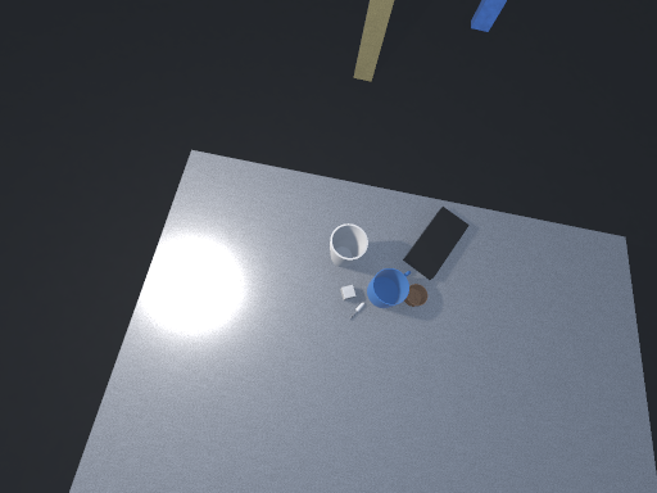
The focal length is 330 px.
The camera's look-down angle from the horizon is 71 deg.
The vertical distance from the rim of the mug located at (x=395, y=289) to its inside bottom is 8.1 cm.
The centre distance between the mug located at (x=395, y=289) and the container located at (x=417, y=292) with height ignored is 8.4 cm.
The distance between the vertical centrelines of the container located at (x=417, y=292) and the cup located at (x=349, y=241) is 22.7 cm.
